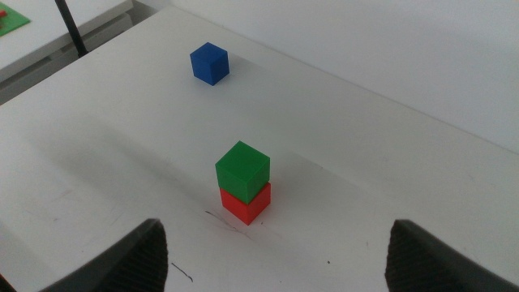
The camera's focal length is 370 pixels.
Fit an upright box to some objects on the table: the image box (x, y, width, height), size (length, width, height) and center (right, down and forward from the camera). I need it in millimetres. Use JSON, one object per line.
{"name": "red cube", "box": [220, 182, 51, 43], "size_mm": [69, 36, 47], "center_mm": [-16, 84, 503]}

